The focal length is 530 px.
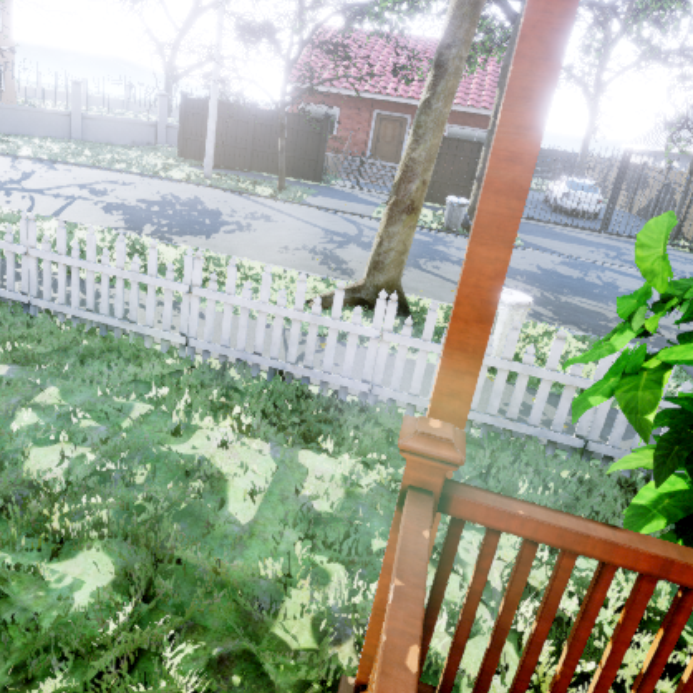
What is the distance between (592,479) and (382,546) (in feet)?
7.13

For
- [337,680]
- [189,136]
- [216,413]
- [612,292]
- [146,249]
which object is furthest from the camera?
[189,136]

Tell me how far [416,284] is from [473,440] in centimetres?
544

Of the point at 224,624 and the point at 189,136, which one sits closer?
the point at 224,624

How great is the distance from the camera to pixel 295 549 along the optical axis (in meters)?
3.48

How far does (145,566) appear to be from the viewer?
10.0 ft

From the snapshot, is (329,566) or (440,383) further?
(329,566)

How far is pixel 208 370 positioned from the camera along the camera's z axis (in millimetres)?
5212

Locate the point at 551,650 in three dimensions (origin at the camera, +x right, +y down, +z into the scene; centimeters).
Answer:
(110, 162, 317)

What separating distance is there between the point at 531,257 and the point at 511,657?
40.6 ft

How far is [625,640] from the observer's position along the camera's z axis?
5.10 ft

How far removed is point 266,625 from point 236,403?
2181mm

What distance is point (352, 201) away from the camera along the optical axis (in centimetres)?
1768

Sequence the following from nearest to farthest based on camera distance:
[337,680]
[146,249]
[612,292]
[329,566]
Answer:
[337,680]
[329,566]
[146,249]
[612,292]

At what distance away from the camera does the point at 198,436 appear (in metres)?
4.34

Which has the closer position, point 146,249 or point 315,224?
point 146,249

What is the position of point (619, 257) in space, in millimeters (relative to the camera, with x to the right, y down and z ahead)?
(7972, -2706, 15868)

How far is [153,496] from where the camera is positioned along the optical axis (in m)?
3.67

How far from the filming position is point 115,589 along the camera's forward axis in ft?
9.86

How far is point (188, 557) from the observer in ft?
10.6

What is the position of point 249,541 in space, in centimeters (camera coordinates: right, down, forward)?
(-62, 120, 349)

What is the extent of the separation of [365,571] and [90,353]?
11.8 ft

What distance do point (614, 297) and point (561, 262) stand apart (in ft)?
9.17
